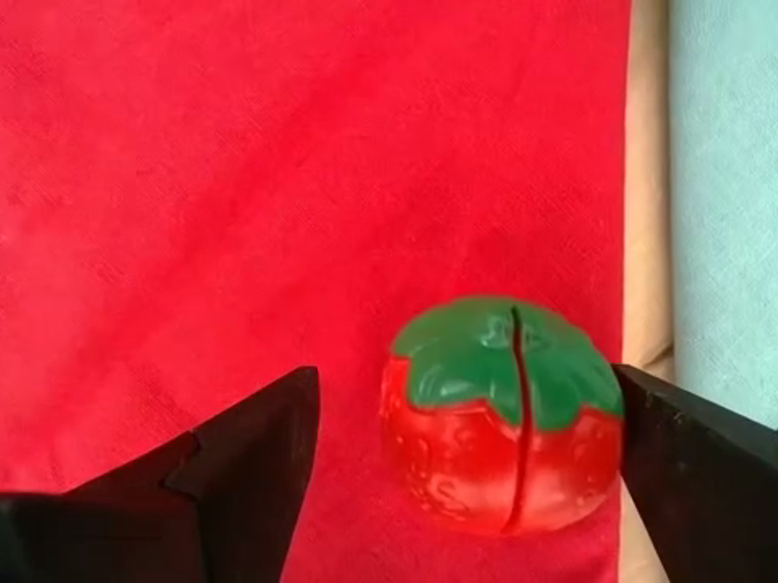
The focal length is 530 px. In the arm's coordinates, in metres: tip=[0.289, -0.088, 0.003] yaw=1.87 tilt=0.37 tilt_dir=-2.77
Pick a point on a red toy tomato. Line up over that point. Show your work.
Red toy tomato: at (501, 397)
Spot straight below the gripper: (448, 389)
Gap right in the picture ≈ 0.007 m
Gap up in the picture ≈ 0.003 m
Picture right, in the arm's axes = (cos(yaw), sin(yaw)) = (cos(1.87), sin(1.87)) = (-0.295, 0.956)
Picture up, in the arm's axes = (-sin(yaw), cos(yaw)) = (-0.956, -0.295)
Move = gap right · picture right + gap up · picture up = 0.007 · (-0.295, 0.956) + 0.003 · (-0.956, -0.295) = (-0.005, 0.006) m
Target = tip + move = (0.289, -0.088) + (-0.005, 0.006) = (0.284, -0.082) m
Distance to move = √((-0.005)² + 0.006²) = 0.008 m
Lined up to begin with (within 0.02 m)? 0.008 < 0.02, so yes
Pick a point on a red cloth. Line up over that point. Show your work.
Red cloth: at (203, 180)
Spot straight below the gripper: (448, 389)
Gap right in the picture ≈ -0.055 m
Gap up in the picture ≈ 0.046 m
Picture right, in the arm's axes = (cos(yaw), sin(yaw)) = (cos(1.87), sin(1.87)) = (-0.295, 0.956)
Picture up, in the arm's axes = (-sin(yaw), cos(yaw)) = (-0.956, -0.295)
Move = gap right · picture right + gap up · picture up = -0.055 · (-0.295, 0.956) + 0.046 · (-0.956, -0.295) = (-0.028, -0.066) m
Target = tip + move = (0.289, -0.088) + (-0.028, -0.066) = (0.261, -0.154) m
Distance to move = √((-0.028)² + (-0.066)²) = 0.072 m
Lined up to begin with (within 0.02 m)? 0.072 ≥ 0.02, so no
